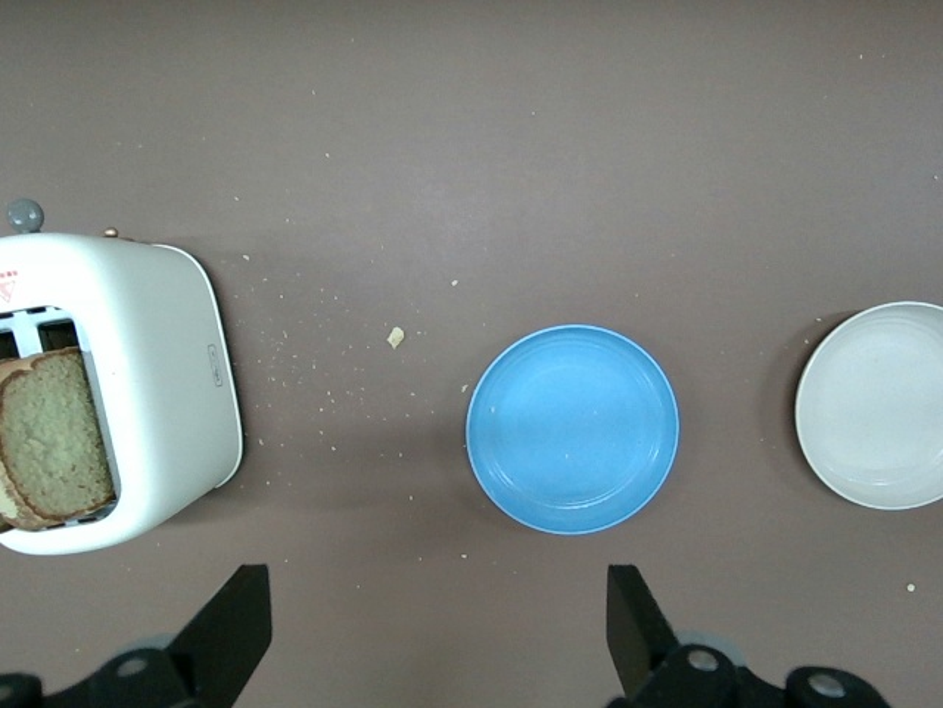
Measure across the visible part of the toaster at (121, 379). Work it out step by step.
Physical size ≈ 22.0 cm
Edges: (121, 239), (121, 542)
Size in the image = 542 − 239 = 303 px
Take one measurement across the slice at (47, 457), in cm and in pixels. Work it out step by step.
Physical size ≈ 11.3 cm
Edges: (26, 359), (61, 521)
Size in the image = √((61 − 26)² + (521 − 359)²) = 166 px
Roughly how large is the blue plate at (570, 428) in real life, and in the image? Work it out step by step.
Physical size ≈ 19.9 cm
Edges: (497, 505), (647, 355)
Size in the image = √((647 − 497)² + (505 − 355)²) = 212 px
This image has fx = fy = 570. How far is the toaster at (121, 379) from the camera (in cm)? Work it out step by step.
Distance from the camera = focal length × physical size / size in the image = 570 × 22.0 / 303 = 41.4 cm
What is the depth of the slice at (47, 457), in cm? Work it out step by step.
Distance from the camera = focal length × physical size / size in the image = 570 × 11.3 / 166 = 38.8 cm
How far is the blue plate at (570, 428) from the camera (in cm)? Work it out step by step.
Distance from the camera = focal length × physical size / size in the image = 570 × 19.9 / 212 = 53.5 cm
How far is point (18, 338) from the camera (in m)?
0.382
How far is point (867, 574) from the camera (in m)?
0.574
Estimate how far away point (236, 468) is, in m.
0.551
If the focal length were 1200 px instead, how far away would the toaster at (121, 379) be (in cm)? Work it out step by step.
Distance from the camera = focal length × physical size / size in the image = 1200 × 22.0 / 303 = 87.1 cm
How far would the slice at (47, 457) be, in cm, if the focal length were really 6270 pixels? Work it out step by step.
Distance from the camera = focal length × physical size / size in the image = 6270 × 11.3 / 166 = 426.8 cm
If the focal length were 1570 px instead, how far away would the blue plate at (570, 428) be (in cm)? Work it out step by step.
Distance from the camera = focal length × physical size / size in the image = 1570 × 19.9 / 212 = 147.4 cm
